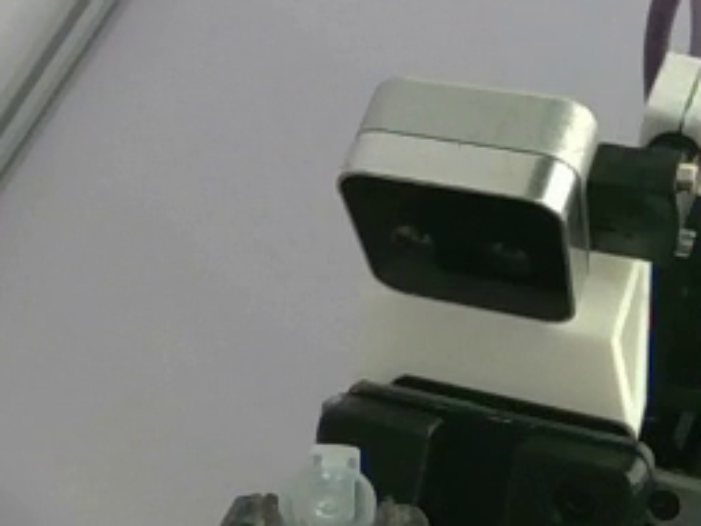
I'd like the distance from the camera to the point at 435,306. (Unit: cm) Digits only.
23
How far off is the point at 377,72 from whoever took this picture? (Unit: cm) Digits only.
84
Could you estimate how far the point at 492,115 is from the camera? (Unit: cm) Digits only.
21
Find which of the point at 661,140 and the point at 154,113 lies farther from the camera.
point at 154,113
Distance of the point at 435,306 relative to the point at 492,115? (Unit: cm) Digits only.
4
Quick one: depth of the point at 571,333? (Unit: cm) Digits only.
22
